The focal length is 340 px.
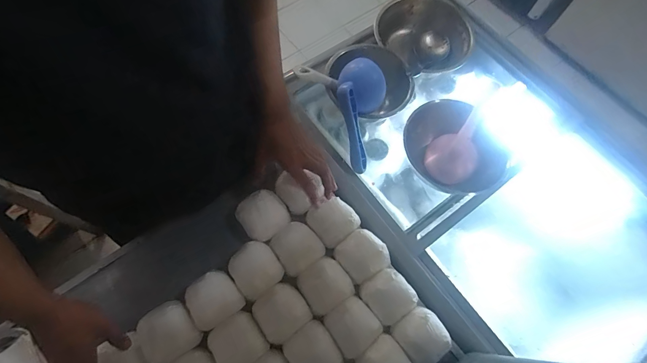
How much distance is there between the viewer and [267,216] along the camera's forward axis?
0.601 meters

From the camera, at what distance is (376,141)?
767mm

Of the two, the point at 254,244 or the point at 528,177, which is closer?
the point at 254,244

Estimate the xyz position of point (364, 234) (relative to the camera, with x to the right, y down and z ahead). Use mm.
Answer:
(73, 95, 597)

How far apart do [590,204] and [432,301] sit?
2.058 feet

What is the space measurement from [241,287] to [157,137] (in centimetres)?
33.8

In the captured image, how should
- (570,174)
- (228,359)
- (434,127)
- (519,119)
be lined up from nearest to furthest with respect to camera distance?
(228,359) → (434,127) → (570,174) → (519,119)

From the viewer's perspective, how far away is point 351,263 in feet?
1.918

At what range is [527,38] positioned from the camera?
225.4 centimetres

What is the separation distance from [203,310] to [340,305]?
0.226m

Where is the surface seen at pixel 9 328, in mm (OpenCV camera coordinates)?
(-533, 249, 568)

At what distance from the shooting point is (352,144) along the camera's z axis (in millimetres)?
644

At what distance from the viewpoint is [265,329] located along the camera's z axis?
0.546 m

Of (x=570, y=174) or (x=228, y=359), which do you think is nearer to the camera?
(x=228, y=359)

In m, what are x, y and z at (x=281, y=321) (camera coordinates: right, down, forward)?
(-0.069, 0.230, 0.551)

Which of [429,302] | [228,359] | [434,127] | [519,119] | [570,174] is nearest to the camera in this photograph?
[228,359]

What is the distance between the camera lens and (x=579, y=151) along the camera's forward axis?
905 mm

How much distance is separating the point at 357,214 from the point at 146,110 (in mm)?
450

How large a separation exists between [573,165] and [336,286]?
78.5 cm

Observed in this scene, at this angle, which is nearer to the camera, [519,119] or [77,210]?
[77,210]

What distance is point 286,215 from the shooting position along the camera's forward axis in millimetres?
614

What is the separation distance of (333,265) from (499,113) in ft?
2.819

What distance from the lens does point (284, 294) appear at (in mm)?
566
